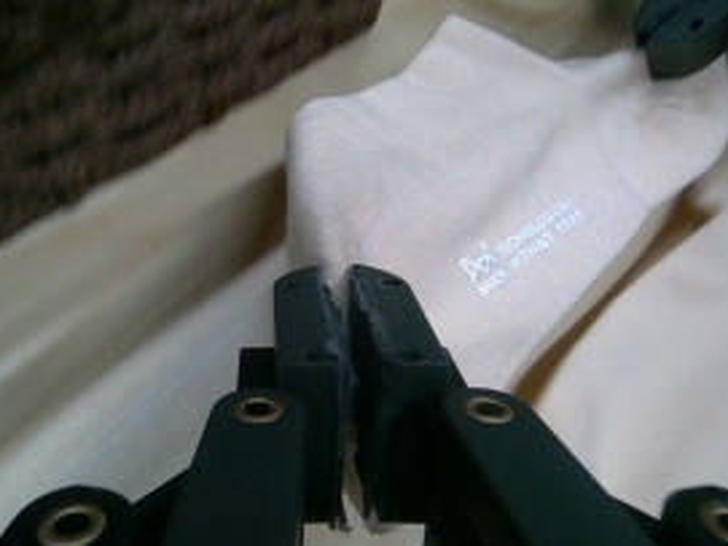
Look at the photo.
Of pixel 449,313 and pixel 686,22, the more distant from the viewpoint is pixel 686,22.
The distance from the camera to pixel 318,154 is thirteen centimetres.
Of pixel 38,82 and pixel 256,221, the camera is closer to pixel 38,82.
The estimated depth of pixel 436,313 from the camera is twelve centimetres.
